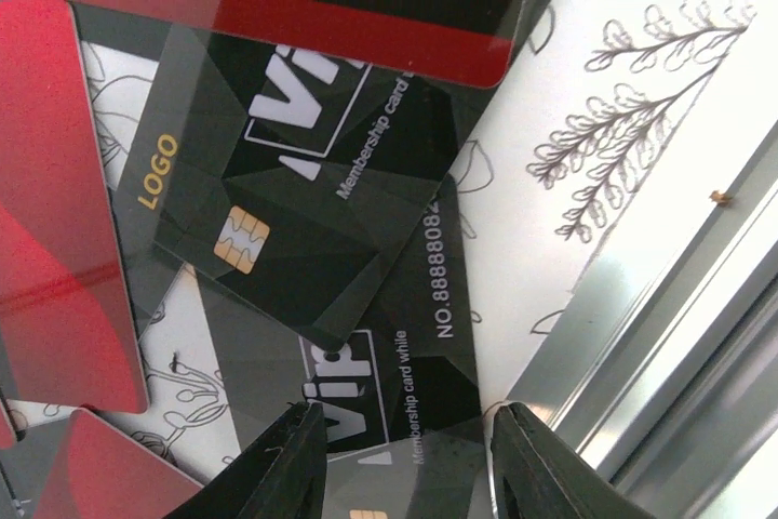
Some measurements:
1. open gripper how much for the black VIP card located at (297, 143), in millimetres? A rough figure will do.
Approximately 54 mm.
